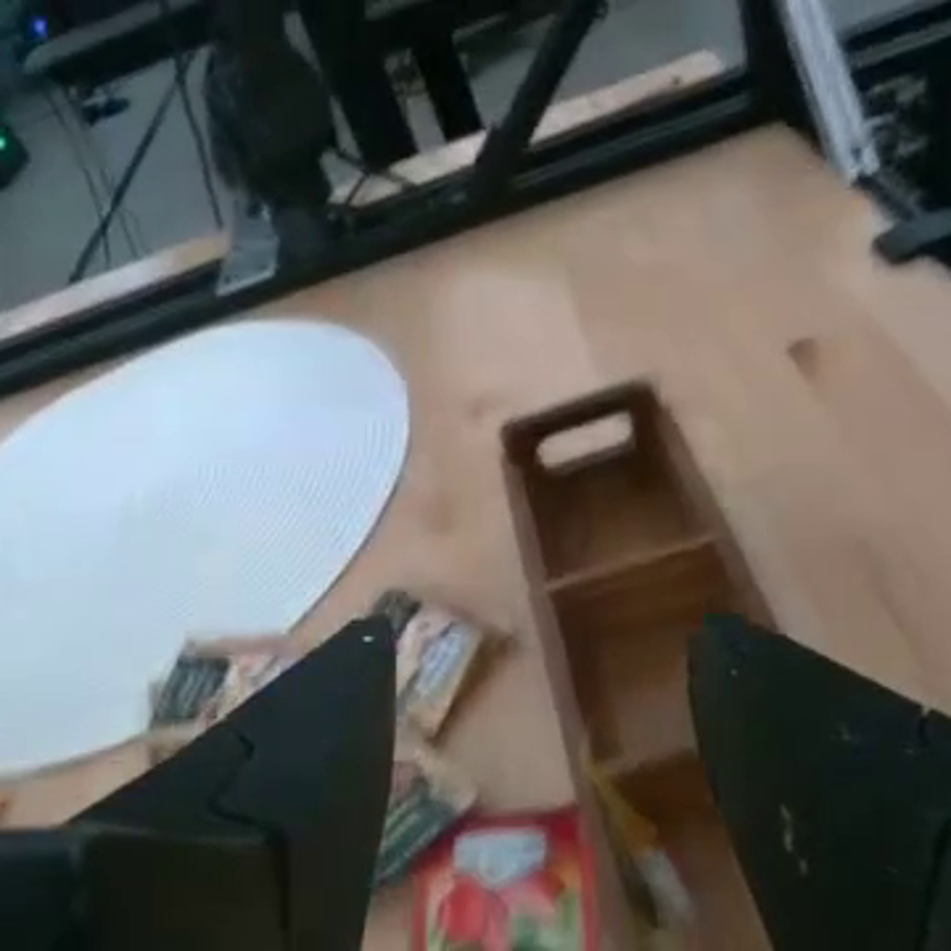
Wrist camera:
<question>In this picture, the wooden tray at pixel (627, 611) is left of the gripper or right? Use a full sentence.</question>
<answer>In this image, the wooden tray at pixel (627, 611) sits on the gripper's right.</answer>
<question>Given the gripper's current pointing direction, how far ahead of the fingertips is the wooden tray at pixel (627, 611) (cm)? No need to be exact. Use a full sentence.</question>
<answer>The along-axis distance from the fingertips to the wooden tray at pixel (627, 611) works out to 20 centimeters.</answer>
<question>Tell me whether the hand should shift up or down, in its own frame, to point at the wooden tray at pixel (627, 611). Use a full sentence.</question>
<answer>For pointing at the wooden tray at pixel (627, 611), the required vertical shift in the tool frame is down.</answer>
